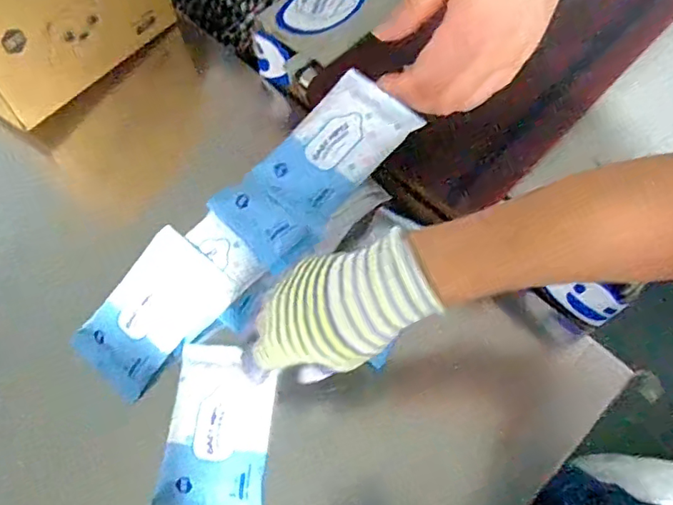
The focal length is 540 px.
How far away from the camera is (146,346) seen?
45.8 centimetres

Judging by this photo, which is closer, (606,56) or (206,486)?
(206,486)

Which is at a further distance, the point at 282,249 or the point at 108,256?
the point at 108,256

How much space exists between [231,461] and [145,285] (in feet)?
0.560

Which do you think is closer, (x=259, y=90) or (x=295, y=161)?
(x=295, y=161)

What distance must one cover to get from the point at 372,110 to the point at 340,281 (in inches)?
6.71

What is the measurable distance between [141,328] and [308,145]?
0.215 m

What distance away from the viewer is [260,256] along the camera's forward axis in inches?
17.66

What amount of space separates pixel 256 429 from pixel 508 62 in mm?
328

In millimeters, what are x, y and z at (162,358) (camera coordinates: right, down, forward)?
(-150, 92, 457)

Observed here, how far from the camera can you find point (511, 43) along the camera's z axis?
0.349 meters

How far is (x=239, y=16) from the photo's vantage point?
747 mm

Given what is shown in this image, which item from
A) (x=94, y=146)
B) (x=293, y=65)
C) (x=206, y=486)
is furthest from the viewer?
(x=94, y=146)

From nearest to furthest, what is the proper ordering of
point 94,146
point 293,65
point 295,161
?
point 295,161
point 293,65
point 94,146

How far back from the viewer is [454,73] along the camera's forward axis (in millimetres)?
344

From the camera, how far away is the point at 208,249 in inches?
19.02

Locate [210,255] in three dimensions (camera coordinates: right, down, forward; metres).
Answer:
(-0.114, 0.003, 0.480)

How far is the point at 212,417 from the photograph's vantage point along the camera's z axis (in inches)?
16.93

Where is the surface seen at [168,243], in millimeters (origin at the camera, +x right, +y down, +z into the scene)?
(-153, -8, 484)

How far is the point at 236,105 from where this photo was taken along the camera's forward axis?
68.5cm

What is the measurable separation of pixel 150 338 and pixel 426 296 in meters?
0.246

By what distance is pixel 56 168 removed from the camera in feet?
2.043

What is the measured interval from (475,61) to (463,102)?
0.087 ft
